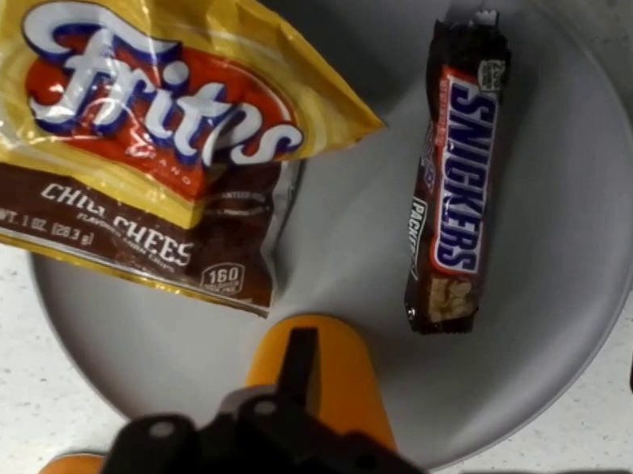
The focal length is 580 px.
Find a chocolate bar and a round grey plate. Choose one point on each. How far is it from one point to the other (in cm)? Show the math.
Chocolate bar: at (470, 54), depth ≈ 20.6 cm
Round grey plate: at (160, 346), depth ≈ 28.3 cm
Offset across the image ≈ 17.6 cm
Depth offset = 28.3 − 20.6 = 7.7 cm
Straight-line distance = √(offset across the image² + depth offset²) = √(17.6² + 7.7²) = 19.2 cm
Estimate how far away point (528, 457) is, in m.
0.35
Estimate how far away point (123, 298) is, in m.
0.27
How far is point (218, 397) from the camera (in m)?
0.30
